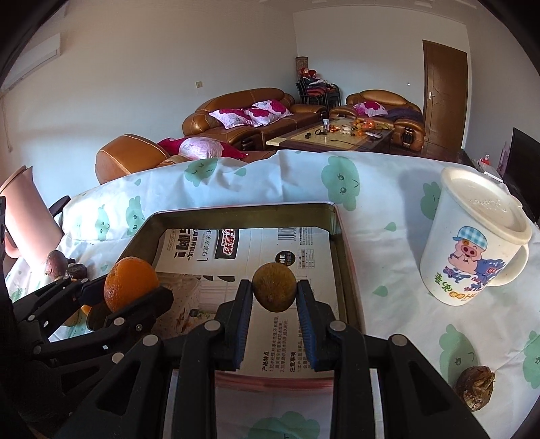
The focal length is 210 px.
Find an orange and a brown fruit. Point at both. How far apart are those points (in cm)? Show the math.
Orange: at (132, 278), depth ≈ 11.4 cm
Brown fruit: at (274, 282), depth ≈ 11.1 cm
Offset in the image plane ≈ 9.6 cm
Depth offset = 11.4 − 11.1 = 0.3 cm
Straight-line distance = √(offset in the image plane² + depth offset²) = √(9.6² + 0.3²) = 9.6 cm
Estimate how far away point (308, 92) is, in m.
3.160
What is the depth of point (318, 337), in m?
0.073
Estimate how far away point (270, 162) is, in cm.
23.6
